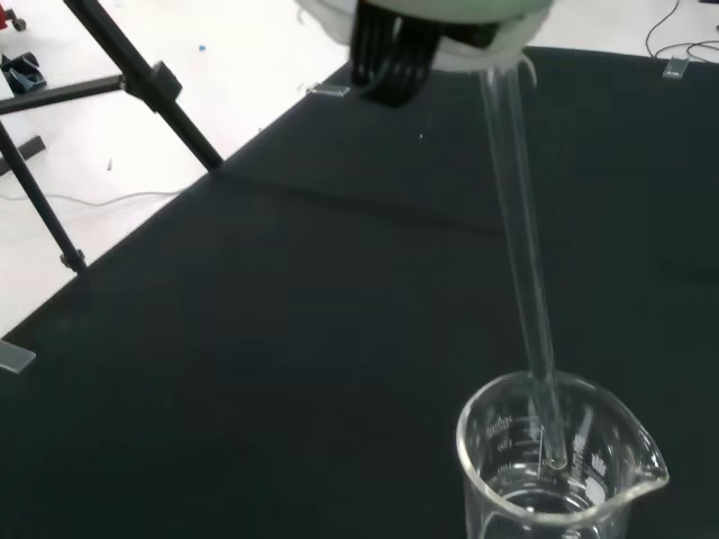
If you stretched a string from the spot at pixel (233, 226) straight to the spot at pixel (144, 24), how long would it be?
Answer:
306.5 cm
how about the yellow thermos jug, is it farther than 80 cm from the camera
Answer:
Not in this picture
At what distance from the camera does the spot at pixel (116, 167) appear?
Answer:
221.6 cm
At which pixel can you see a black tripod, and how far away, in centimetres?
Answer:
(126, 85), 61.8 cm
